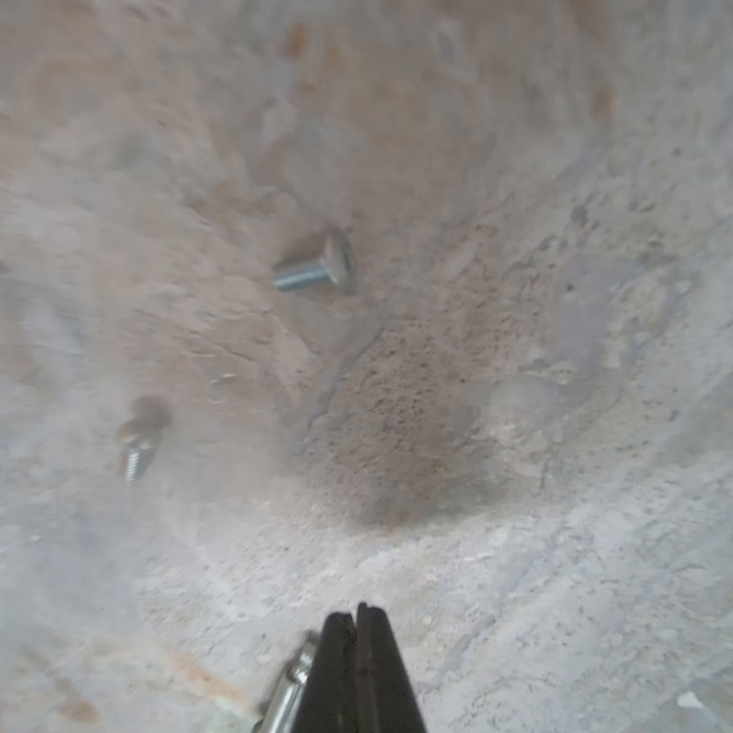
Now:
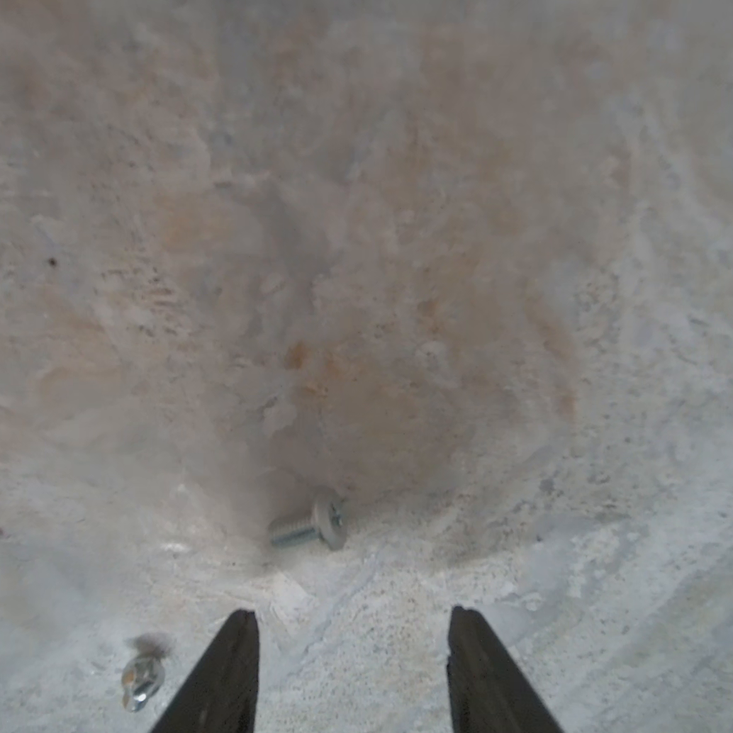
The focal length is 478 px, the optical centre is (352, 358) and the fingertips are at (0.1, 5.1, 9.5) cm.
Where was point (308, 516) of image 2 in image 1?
[318, 255]
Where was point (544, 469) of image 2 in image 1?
[576, 192]
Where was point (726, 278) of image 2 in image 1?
out of view
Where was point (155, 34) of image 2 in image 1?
out of view
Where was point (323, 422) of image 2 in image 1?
[325, 129]
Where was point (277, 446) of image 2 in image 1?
[276, 160]
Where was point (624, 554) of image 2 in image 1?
[671, 310]
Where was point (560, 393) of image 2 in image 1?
[595, 88]
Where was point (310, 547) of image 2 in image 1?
[312, 292]
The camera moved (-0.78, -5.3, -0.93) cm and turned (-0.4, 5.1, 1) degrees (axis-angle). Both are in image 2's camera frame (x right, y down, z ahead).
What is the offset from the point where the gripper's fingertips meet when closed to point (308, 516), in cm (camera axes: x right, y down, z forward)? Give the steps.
In image 1: (318, 255)
Lens distortion: small
Without the rotation = (318, 255) rotated by (0.4, -5.1, -1) degrees = (273, 251)
Disparity in y = 251 − 516 = -265 px
Pixels from centre = 251 − 358 = -107 px
Depth = (focal length × move down − pixels from centre × move ahead) ÷ disparity = (478 × (-5.3) − (-107) × (-0.93)) ÷ (-265) = (-2533.4 − 99.51) ÷ (-265) = -2632.91 ÷ (-265) = 9.9 cm
Right of the camera ≈ -0.9 cm
Down from the camera ≈ 3.1 cm
From the fingertips = (right, down, depth) − fingertips = (-0.9, 3.1, 9.9) − (0.1, 5.1, 9.5) = (-1.0, -2.0, 0.4) cm
Would the fingertips close on that exact spot? maybe
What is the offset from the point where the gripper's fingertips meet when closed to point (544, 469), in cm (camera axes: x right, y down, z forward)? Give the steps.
In image 1: (576, 192)
Lens distortion: small
Without the rotation = (576, 192) rotated by (0.4, -5.1, -1) degrees = (524, 191)
Disparity in y = 191 − 469 = -278 px
Pixels from centre = 191 − 358 = -167 px
Depth = (focal length × move down − pixels from centre × move ahead) ÷ disparity = (478 × (-5.3) − (-167) × (-0.93)) ÷ (-278) = (-2533.4 − 155.31) ÷ (-278) = -2688.71 ÷ (-278) = 9.7 cm
Right of the camera = (x − centre x) × depth ÷ focal length = (544 − 352) × 9.7 ÷ 478 = 3.9 cm
Down from the camera = (y − centre y) × depth ÷ focal length = (469 − 358) × 9.7 ÷ 478 = 2.3 cm
From the fingertips = (right, down, depth) − fingertips = (3.9, 2.3, 9.7) − (0.1, 5.1, 9.5) = (3.8, -2.8, 0.2) cm
Would the fingertips close on that exact spot? no
